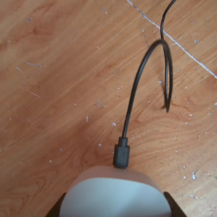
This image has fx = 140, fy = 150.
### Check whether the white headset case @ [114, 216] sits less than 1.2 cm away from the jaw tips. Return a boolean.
false

